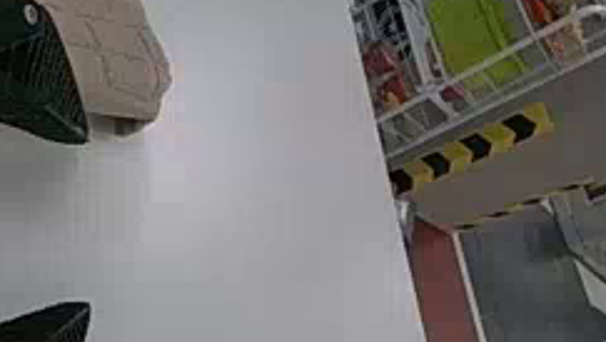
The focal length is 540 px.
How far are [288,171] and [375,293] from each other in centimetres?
14.1

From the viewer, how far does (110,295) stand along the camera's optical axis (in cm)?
27.1

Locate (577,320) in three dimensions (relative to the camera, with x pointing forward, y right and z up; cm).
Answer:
(515.4, 262.5, -143.8)

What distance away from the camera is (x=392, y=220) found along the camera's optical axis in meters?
0.586

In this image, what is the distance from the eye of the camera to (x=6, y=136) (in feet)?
0.864

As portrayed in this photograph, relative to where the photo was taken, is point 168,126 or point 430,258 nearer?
point 168,126

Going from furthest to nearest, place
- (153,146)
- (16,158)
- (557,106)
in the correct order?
1. (557,106)
2. (153,146)
3. (16,158)

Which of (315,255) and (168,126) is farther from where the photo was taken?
(315,255)

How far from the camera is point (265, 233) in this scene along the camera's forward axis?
0.399 metres

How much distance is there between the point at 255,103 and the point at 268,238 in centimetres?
12.6

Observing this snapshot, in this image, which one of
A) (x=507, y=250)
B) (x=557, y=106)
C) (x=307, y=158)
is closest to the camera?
(x=307, y=158)

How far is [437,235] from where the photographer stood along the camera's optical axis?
10.576 feet

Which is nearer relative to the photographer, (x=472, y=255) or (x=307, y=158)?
(x=307, y=158)

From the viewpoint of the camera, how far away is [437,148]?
96.82 inches

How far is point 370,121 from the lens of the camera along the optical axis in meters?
0.649

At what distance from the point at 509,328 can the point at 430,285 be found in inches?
41.45

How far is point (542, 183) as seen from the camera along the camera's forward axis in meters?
2.748

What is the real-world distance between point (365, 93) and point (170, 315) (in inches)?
17.28

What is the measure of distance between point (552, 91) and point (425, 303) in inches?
45.87

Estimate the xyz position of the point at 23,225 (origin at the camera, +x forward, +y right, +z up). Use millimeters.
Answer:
(251, -133, -26)

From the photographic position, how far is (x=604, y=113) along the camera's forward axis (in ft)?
7.549

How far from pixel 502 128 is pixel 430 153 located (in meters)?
0.322

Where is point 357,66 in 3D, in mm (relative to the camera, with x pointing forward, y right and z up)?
(692, 67, 129)
